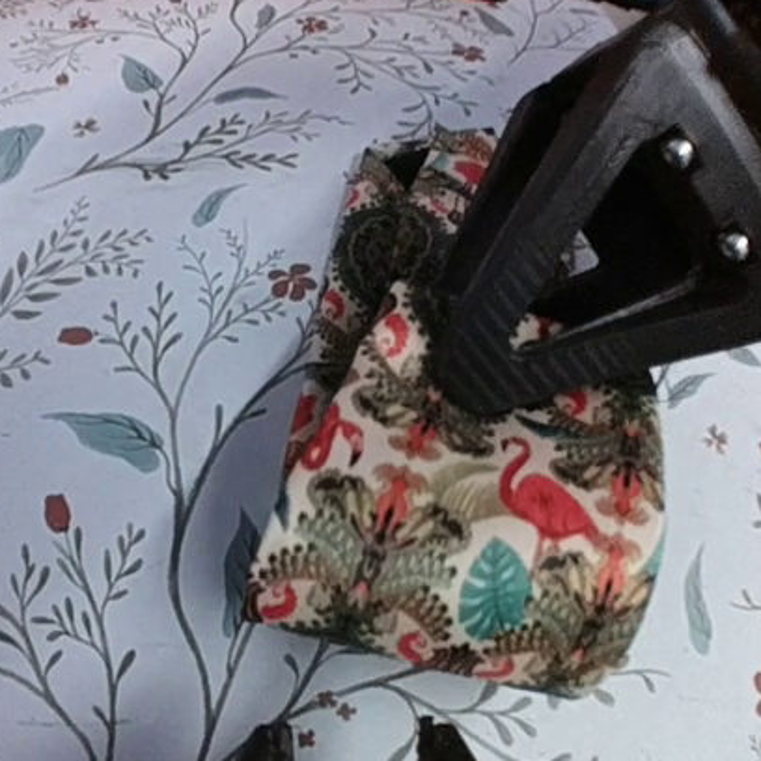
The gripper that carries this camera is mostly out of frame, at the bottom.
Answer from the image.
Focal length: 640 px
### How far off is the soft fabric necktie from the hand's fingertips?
0.040m

